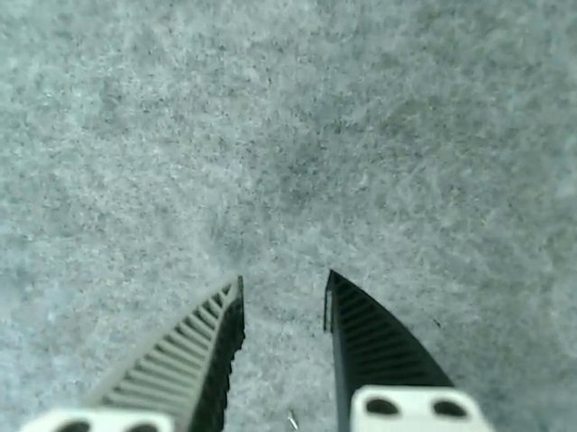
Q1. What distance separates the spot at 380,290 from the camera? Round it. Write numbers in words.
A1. seventeen centimetres

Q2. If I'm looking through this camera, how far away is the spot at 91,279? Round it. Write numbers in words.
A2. sixteen centimetres

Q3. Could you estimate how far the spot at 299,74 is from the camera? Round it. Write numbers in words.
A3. fifteen centimetres

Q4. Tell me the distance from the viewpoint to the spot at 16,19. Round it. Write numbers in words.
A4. fourteen centimetres

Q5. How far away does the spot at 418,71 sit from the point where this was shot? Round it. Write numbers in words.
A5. fifteen centimetres

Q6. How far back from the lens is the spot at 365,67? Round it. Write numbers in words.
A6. fifteen centimetres

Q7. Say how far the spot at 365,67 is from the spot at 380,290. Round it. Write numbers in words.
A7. nine centimetres

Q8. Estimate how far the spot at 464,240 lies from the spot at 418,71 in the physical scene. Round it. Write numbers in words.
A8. seven centimetres

